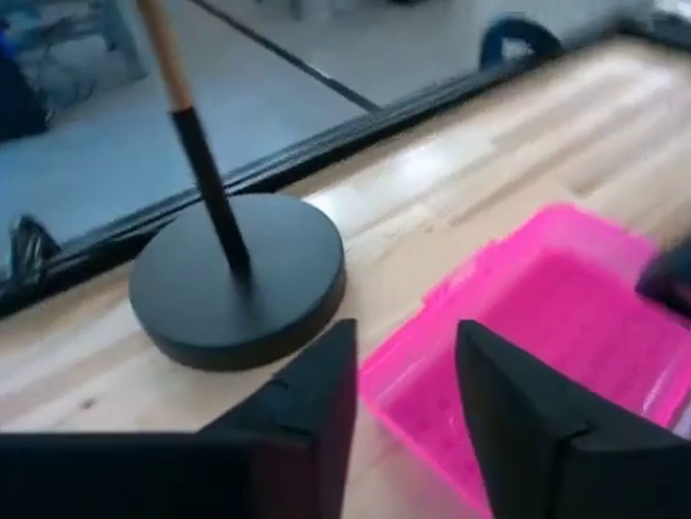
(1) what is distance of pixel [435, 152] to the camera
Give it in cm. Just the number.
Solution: 47.4
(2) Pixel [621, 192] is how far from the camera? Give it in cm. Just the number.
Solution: 40.6
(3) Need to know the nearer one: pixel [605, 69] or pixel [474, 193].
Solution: pixel [474, 193]
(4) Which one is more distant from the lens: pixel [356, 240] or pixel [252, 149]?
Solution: pixel [252, 149]
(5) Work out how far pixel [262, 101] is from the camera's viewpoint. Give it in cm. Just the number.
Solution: 243.7
